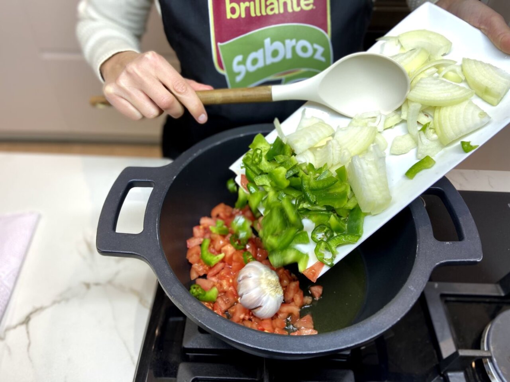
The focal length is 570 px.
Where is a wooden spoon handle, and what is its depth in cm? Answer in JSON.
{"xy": [216, 96], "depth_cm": 54.6}
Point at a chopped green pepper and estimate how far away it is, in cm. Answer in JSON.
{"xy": [289, 258], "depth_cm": 53.0}
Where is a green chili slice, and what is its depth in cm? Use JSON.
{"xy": [342, 241], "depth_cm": 51.7}
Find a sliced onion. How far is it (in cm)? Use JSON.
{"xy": [369, 180], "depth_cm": 50.1}
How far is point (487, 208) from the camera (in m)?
0.487
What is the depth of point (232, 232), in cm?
59.6
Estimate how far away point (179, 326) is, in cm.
54.5
